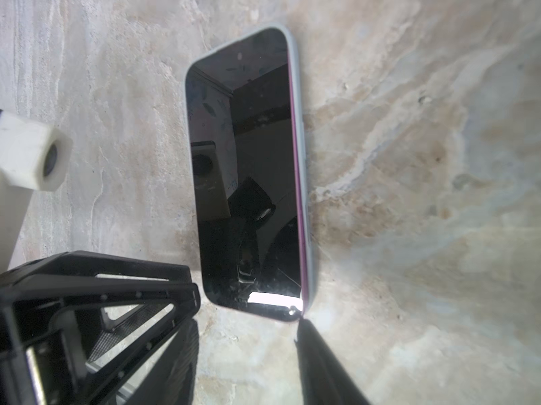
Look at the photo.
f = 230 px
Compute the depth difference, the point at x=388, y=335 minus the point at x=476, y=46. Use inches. 1.1
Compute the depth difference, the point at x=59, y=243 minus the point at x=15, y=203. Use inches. 6.8
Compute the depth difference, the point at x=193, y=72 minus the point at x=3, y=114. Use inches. 2.1
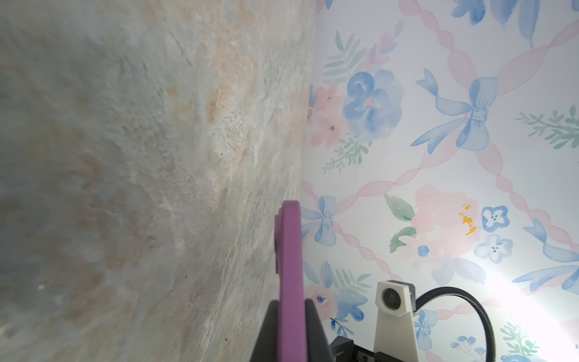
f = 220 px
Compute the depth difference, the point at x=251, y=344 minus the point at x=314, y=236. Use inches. -13.8
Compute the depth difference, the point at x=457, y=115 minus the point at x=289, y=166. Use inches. 4.4
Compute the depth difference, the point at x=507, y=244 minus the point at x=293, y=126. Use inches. 5.9
